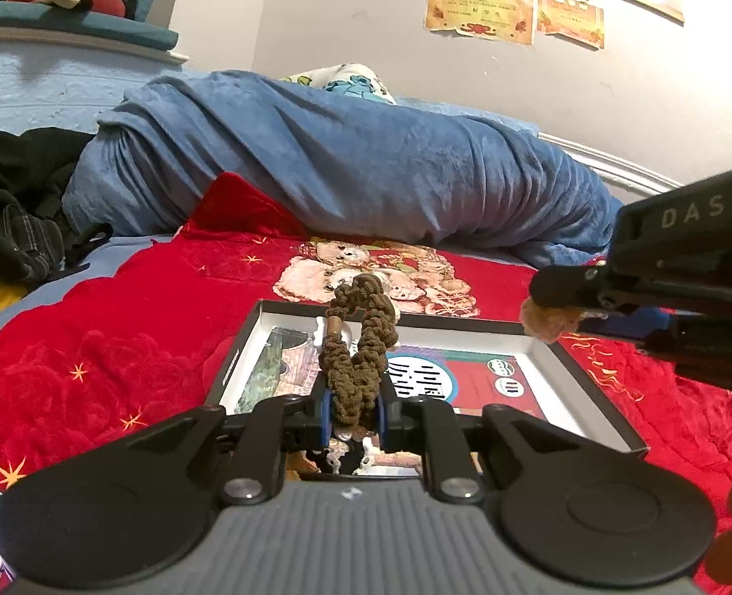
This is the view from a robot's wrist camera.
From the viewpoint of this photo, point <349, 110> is 623 mm away.
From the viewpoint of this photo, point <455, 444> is 77 mm away.
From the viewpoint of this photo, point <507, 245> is 807 mm away.
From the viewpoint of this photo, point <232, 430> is 87 mm away.
